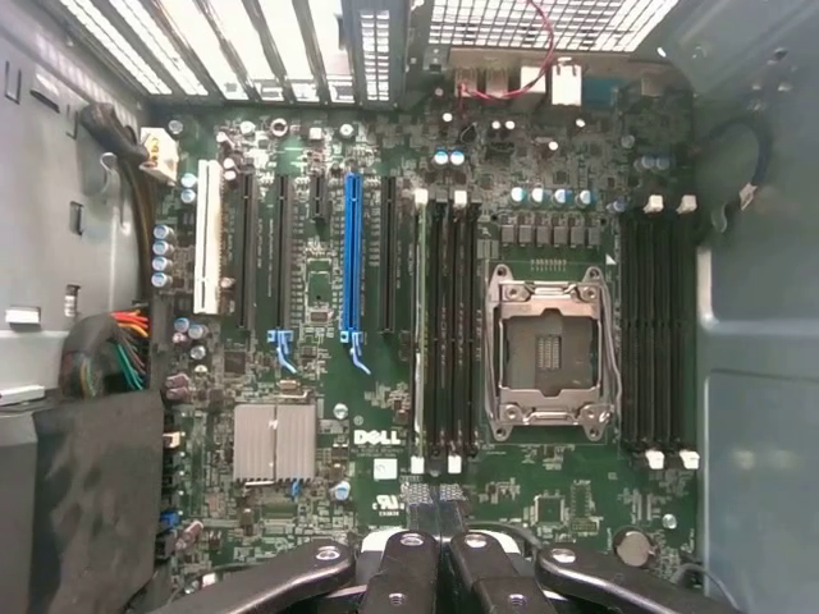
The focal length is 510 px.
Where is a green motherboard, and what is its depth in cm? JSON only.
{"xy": [385, 424], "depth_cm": 29.4}
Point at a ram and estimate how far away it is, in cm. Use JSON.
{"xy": [419, 321], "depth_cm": 28.6}
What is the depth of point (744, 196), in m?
0.268
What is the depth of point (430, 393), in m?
0.292
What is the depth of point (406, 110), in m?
0.303
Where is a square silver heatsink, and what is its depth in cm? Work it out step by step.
Location: (275, 441)
Edges: (233, 441), (315, 441)
Size in the image = 315 - 233 = 82 px
Real size ≈ 4.5 cm
Distance from the camera = focal length * real size / size in the image = 510 * 4.5 / 82 = 28.0 cm
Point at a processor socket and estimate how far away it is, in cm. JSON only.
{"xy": [549, 347], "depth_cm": 29.8}
